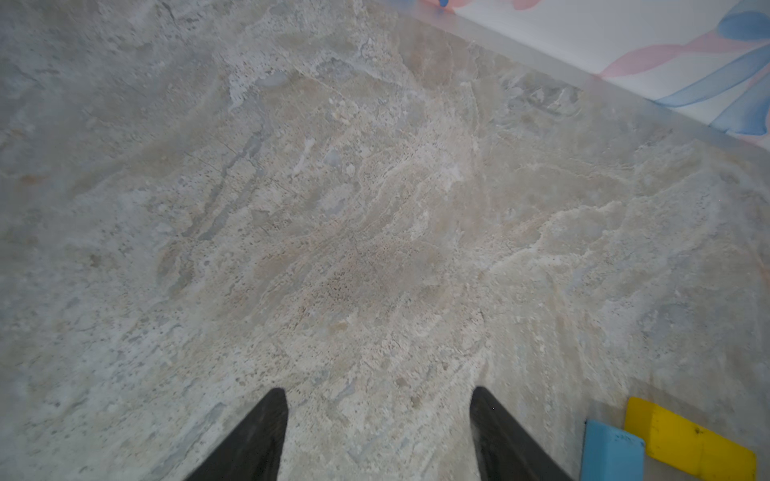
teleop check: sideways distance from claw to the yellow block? Right 19.5 cm.
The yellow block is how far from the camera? About 17.3 cm.
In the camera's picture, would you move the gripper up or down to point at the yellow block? Down.
